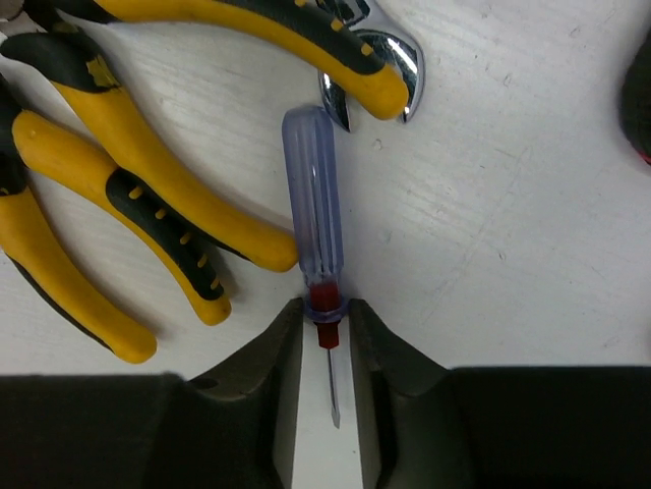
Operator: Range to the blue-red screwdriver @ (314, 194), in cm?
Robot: Close to 11.8cm.
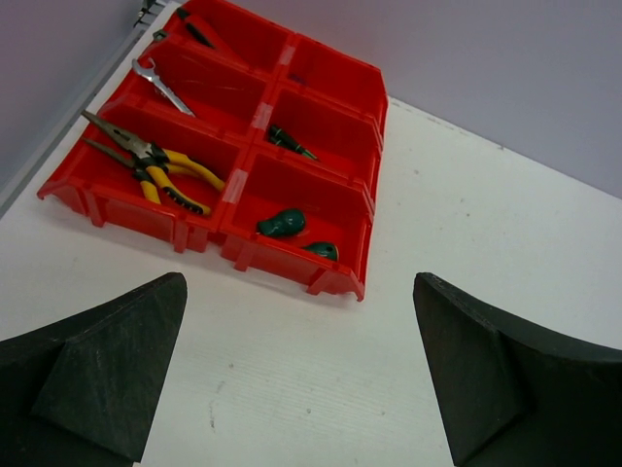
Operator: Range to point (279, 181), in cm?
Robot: Close to 45.4cm.
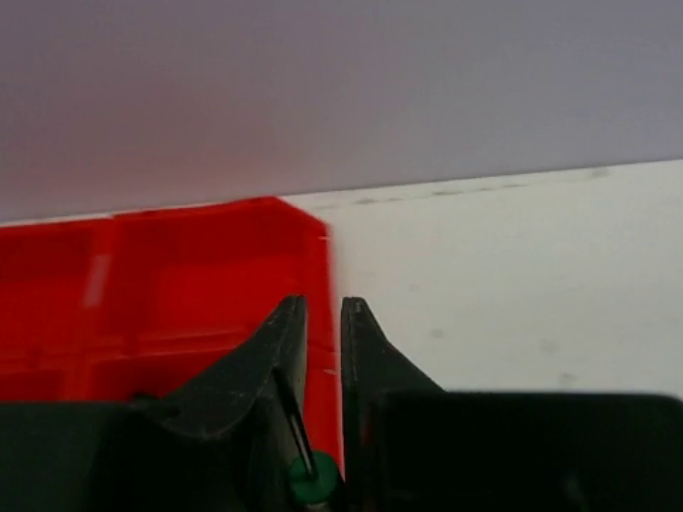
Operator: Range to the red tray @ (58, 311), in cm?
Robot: Close to 48.4cm.
